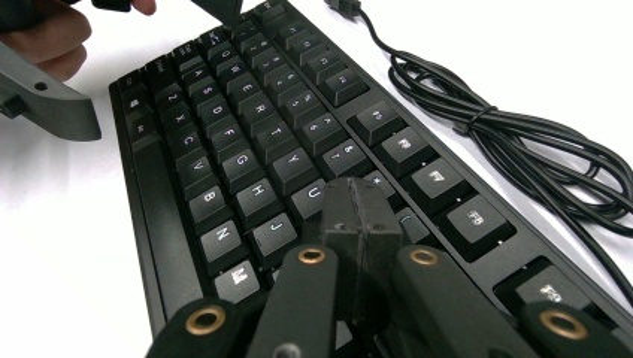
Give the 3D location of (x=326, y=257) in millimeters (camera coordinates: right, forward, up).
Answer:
(2, 68, -16)

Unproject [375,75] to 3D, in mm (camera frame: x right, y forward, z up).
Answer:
(34, 182, 59)

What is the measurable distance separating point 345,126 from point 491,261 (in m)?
0.077

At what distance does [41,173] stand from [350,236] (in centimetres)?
20.9

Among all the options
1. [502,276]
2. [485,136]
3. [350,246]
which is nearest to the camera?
[350,246]

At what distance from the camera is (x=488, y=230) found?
10.1 centimetres

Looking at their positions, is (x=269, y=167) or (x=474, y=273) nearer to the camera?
(x=474, y=273)

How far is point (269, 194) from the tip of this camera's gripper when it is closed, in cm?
3.2

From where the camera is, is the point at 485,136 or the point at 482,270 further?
the point at 485,136

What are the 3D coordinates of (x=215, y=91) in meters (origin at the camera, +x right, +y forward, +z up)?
(-0.053, 0.172, 0.047)

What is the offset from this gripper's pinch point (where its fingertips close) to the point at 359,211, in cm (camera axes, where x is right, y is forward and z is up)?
(0.2, -3.0, 0.0)

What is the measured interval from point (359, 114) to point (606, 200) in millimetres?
98

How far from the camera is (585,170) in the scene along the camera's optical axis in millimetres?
127

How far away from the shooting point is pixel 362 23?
21.1cm

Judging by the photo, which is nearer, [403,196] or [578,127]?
[403,196]

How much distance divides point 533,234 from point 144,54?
0.268 meters

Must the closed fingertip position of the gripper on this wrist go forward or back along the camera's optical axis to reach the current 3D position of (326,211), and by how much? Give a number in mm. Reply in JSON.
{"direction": "back", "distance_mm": 29}

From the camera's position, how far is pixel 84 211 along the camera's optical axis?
169mm

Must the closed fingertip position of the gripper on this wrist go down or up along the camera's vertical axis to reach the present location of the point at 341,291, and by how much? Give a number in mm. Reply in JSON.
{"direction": "down", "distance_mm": 19}

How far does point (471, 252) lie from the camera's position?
0.332 feet

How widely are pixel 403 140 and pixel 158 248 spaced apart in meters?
0.106

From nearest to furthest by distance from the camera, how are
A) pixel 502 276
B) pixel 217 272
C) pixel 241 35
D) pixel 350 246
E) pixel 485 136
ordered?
1. pixel 350 246
2. pixel 502 276
3. pixel 217 272
4. pixel 485 136
5. pixel 241 35

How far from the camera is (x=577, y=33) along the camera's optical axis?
0.553ft

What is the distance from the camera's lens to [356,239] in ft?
0.243

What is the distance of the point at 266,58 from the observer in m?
0.176

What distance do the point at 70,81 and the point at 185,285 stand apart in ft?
0.716

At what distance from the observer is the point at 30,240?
166 mm
